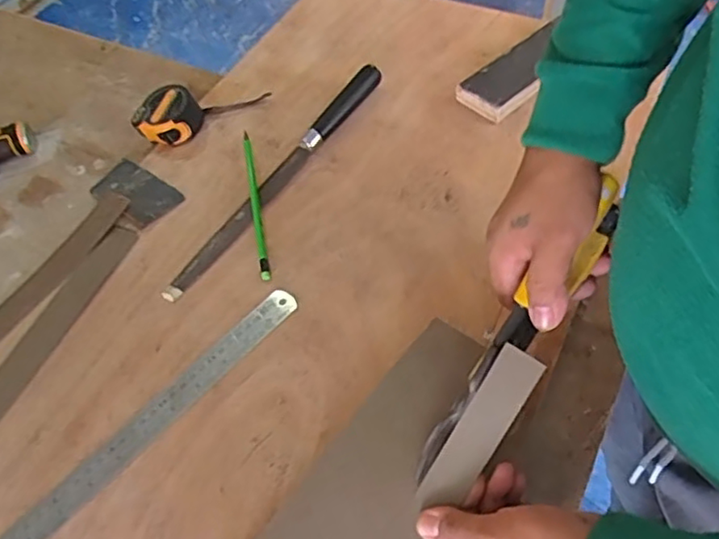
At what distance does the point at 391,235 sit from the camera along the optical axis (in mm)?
582

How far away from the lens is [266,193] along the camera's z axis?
2.031 ft

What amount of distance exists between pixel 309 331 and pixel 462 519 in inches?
8.14

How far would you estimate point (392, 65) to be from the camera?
72.3 cm

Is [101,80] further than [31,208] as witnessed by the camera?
Yes

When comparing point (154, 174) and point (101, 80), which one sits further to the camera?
point (101, 80)

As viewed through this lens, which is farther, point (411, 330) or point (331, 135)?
point (331, 135)

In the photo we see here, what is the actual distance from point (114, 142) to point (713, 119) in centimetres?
62.1

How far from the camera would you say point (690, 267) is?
27.4 cm

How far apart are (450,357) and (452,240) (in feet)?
0.446

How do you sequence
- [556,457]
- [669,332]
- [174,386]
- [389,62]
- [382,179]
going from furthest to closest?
[389,62]
[382,179]
[174,386]
[556,457]
[669,332]

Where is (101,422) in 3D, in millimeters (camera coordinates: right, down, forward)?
(-201, 119, 501)

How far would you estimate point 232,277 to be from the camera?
0.572 meters

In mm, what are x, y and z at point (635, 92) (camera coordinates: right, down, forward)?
(176, -113, 396)

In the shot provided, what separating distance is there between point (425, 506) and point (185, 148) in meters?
0.448

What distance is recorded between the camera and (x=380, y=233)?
58.4 centimetres

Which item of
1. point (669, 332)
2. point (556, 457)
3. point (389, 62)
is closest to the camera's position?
point (669, 332)

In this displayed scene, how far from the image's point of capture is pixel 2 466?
0.489 meters

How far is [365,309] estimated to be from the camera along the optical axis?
537 mm

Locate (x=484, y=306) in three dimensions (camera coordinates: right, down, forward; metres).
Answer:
(0.105, 0.031, 0.528)

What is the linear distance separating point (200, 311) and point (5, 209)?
0.272 meters

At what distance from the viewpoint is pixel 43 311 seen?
0.574m

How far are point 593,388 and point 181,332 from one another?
0.341 meters
